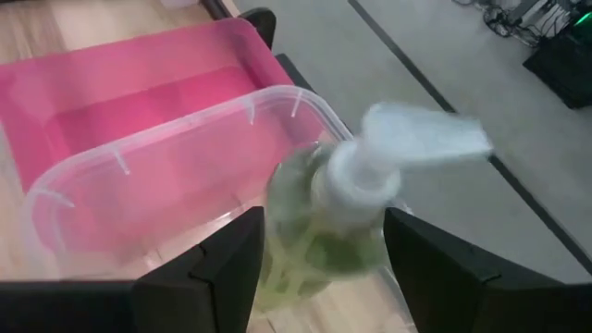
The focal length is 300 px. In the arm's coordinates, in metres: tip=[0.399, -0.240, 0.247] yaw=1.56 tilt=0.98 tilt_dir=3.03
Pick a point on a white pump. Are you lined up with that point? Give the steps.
White pump: pixel (406, 139)
Spot straight below the gripper: (323, 220)
Gap right in the image ~ 0.016 m
Gap up in the image ~ 0.008 m
Image right, in the arm's axes = (cos(yaw), sin(yaw)) = (cos(1.56), sin(1.56)) = (0.011, 1.000)
Image up, in the arm's axes = (-sin(yaw), cos(yaw)) = (-1.000, 0.011)
Move = gap right * image right + gap up * image up = 0.016 * (0.011, 1.000) + 0.008 * (-1.000, 0.011) = (-0.008, 0.016) m
Goal = tip + move = (0.399, -0.240) + (-0.008, 0.016) = (0.391, -0.224) m
Length of the move = sqrt((-0.008)**2 + 0.016**2) = 0.018 m
Lined up (within 0.02 m)? 0.018 < 0.02, so yes
